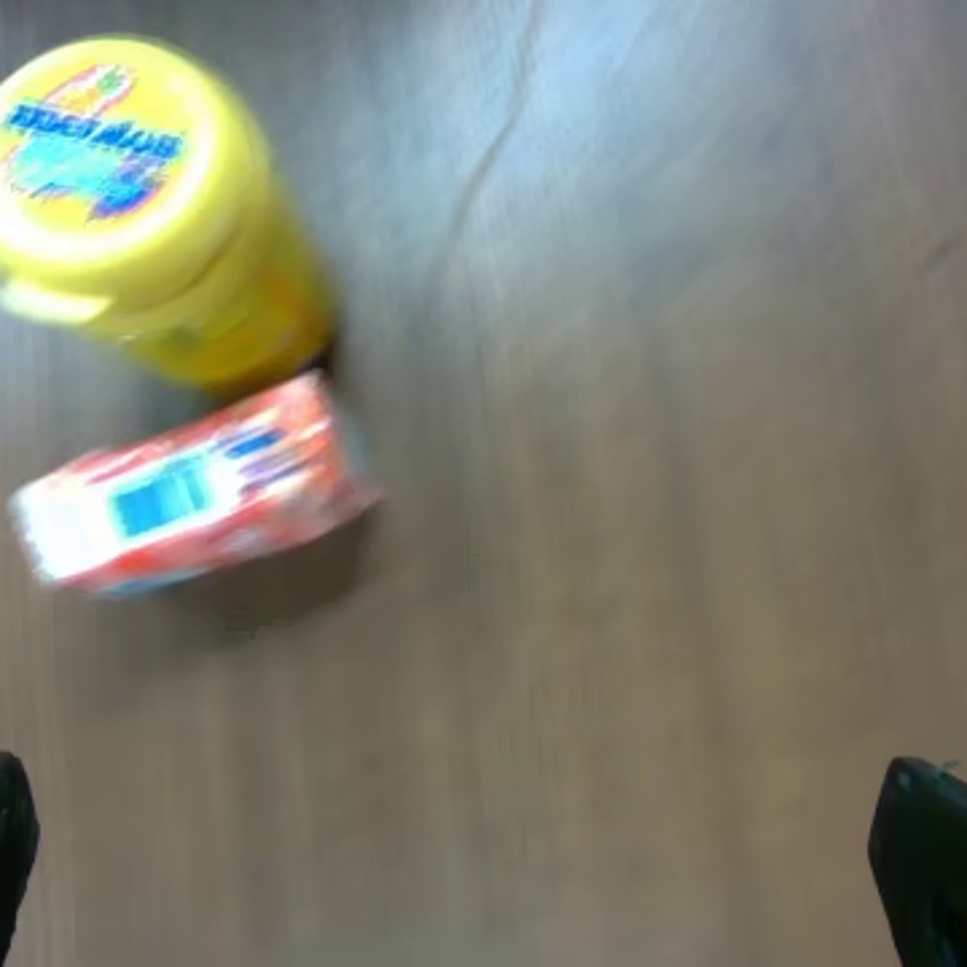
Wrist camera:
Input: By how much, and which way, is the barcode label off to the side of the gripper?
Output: Left 68 millimeters
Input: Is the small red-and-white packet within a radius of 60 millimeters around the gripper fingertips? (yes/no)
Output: No
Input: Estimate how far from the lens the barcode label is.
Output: Roughly 201 millimeters
